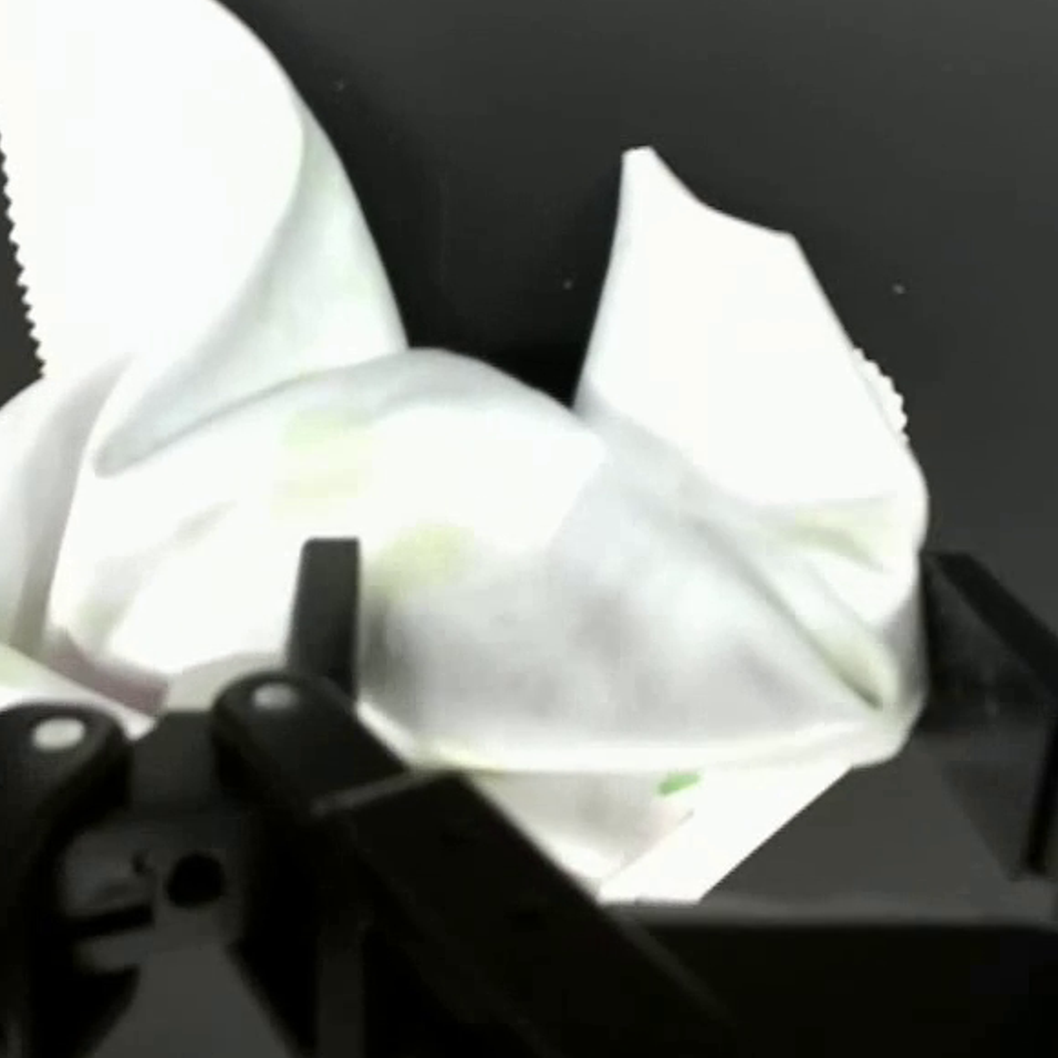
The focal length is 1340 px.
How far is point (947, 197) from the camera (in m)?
0.198
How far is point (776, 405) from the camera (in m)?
0.170
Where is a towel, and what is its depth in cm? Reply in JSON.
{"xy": [433, 475], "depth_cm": 16.1}
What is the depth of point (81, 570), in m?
0.163
